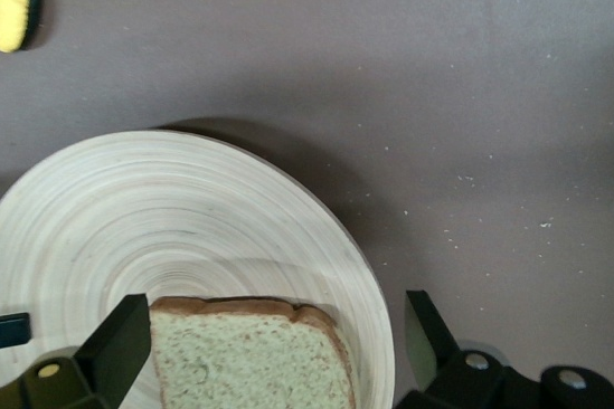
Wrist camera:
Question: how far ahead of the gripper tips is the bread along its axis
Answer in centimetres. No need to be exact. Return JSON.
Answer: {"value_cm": 12}

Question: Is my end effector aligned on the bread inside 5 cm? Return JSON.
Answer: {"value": false}

